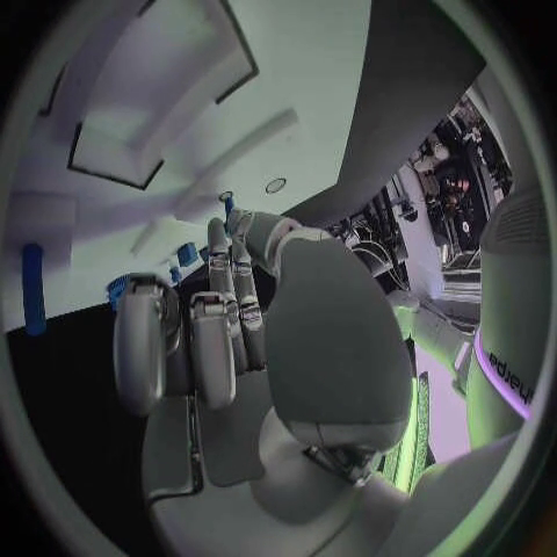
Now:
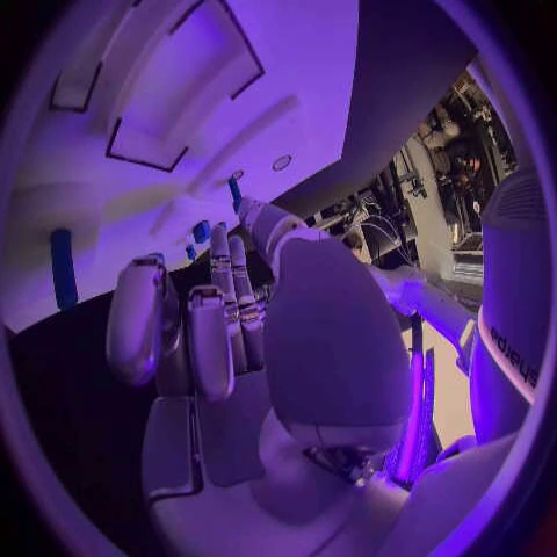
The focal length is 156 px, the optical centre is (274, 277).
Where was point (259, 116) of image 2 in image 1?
[251, 130]
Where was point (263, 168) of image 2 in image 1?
[255, 190]
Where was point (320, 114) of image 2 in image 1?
[320, 133]
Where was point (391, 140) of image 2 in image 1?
[388, 163]
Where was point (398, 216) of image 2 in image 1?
[390, 240]
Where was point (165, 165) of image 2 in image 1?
[137, 181]
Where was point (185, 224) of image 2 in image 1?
[168, 245]
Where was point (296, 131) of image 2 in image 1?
[292, 151]
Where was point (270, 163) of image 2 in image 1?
[263, 185]
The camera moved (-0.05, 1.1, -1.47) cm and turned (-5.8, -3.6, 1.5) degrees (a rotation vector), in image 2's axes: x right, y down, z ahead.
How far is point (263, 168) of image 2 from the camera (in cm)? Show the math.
In image 1: (255, 190)
Lens distortion: too large to triangulate
Depth by eye: about 14.7 cm
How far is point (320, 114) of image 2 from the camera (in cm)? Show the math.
In image 1: (320, 133)
Lens distortion: too large to triangulate
Depth by eye: about 10.5 cm
